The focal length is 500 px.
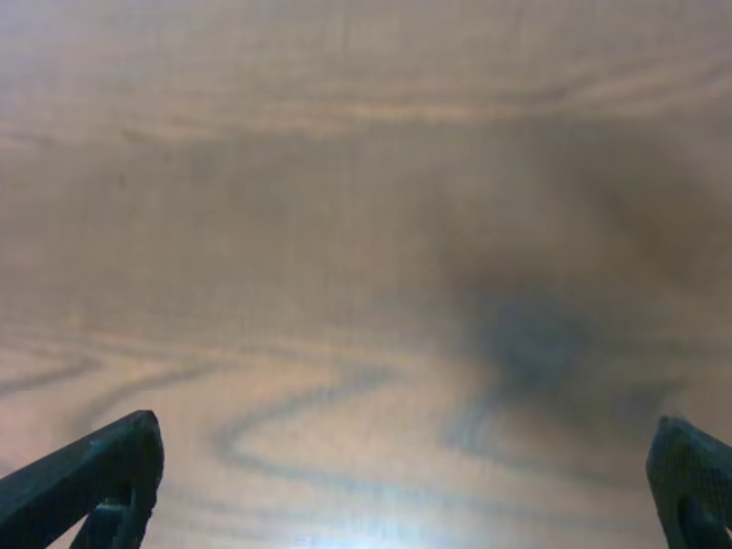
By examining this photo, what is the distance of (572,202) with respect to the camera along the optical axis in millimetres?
305

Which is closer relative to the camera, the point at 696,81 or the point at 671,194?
the point at 671,194

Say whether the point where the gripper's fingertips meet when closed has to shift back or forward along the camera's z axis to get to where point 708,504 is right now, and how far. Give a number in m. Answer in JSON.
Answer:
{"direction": "back", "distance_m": 0.020}

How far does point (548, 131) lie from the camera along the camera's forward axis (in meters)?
0.329

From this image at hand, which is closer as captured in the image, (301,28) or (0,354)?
(0,354)

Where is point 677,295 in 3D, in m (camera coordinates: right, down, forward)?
(0.178, 0.012, 0.268)

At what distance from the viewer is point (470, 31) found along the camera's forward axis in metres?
0.380

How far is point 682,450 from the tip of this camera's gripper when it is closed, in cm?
5.0

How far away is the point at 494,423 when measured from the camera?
26.6cm

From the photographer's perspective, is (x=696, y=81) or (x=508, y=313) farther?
(x=696, y=81)

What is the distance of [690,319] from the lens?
262 millimetres

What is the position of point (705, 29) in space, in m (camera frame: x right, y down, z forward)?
(0.242, -0.175, 0.331)

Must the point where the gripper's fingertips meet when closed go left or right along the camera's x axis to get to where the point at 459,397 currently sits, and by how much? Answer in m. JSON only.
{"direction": "right", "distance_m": 0.046}

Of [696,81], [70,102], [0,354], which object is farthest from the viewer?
[70,102]

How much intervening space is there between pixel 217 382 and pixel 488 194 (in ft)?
0.693

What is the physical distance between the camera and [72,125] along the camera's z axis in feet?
1.450

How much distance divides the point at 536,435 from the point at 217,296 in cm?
22.0

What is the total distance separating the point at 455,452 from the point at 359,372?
7.2 centimetres

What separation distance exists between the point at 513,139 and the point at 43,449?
1.205ft

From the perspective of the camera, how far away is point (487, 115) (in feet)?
1.137

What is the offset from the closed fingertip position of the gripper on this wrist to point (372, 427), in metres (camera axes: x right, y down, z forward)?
(-0.003, 0.052, 0.187)

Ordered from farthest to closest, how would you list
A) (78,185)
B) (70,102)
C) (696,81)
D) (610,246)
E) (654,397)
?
1. (70,102)
2. (78,185)
3. (696,81)
4. (610,246)
5. (654,397)

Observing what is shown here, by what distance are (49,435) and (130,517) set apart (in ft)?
0.973

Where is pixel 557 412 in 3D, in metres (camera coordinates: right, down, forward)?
(0.104, 0.075, 0.260)

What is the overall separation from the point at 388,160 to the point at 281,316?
0.430ft

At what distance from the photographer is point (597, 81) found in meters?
0.336

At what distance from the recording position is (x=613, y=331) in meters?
0.269
